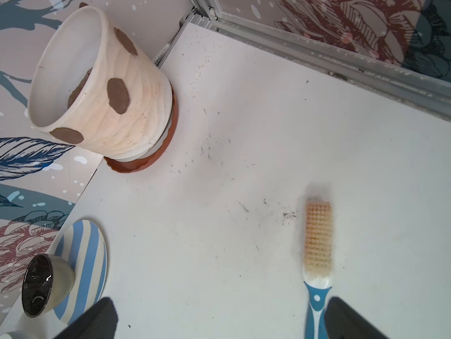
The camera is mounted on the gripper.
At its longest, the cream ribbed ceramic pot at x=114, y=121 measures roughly 24.9 centimetres.
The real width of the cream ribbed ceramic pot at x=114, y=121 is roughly 17.4 centimetres.
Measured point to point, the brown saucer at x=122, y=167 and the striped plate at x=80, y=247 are 20.2 centimetres apart.
